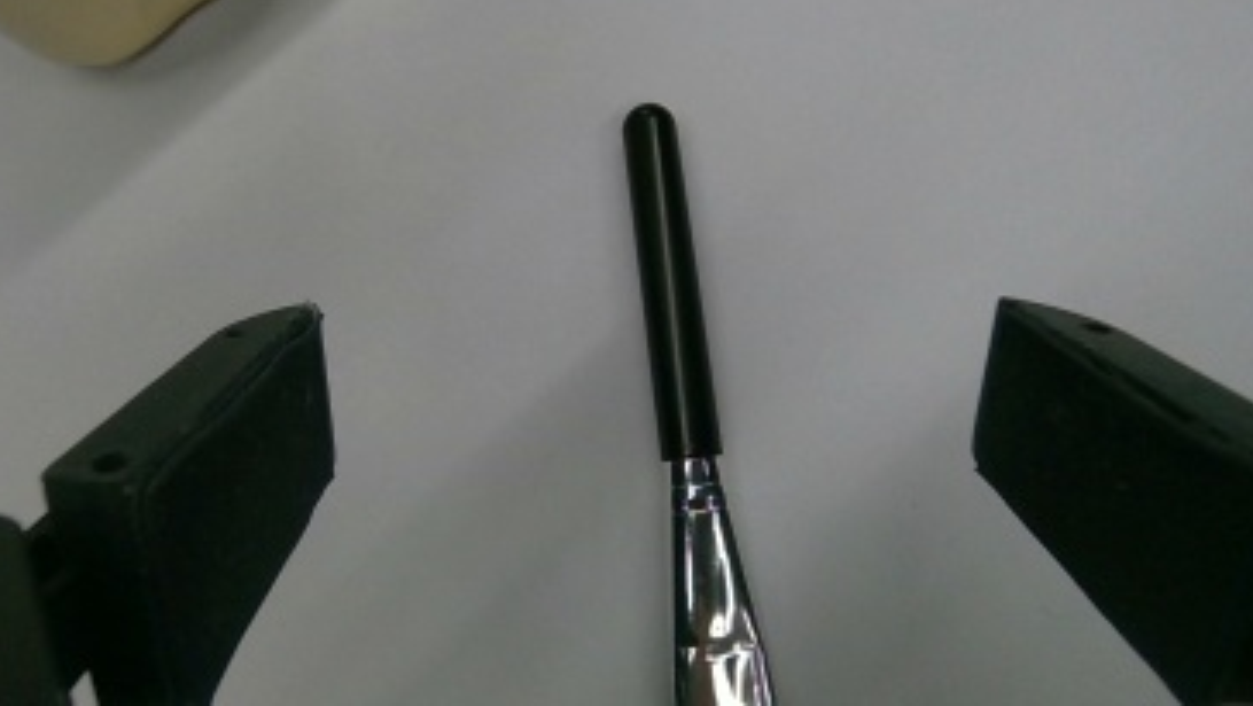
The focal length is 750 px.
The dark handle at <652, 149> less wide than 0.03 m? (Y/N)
Y
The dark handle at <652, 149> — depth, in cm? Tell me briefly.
Measured from the camera, the dark handle at <652, 149> is 15.6 cm away.
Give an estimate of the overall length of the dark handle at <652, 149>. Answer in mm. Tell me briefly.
The true length of the dark handle at <652, 149>, not its pixel size, is 72 mm.
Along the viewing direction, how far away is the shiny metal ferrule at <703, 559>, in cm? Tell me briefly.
From the lens, the shiny metal ferrule at <703, 559> is about 13.9 cm away.
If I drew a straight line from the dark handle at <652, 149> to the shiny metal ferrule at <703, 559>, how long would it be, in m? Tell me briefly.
The dark handle at <652, 149> and the shiny metal ferrule at <703, 559> are 0.082 m apart.
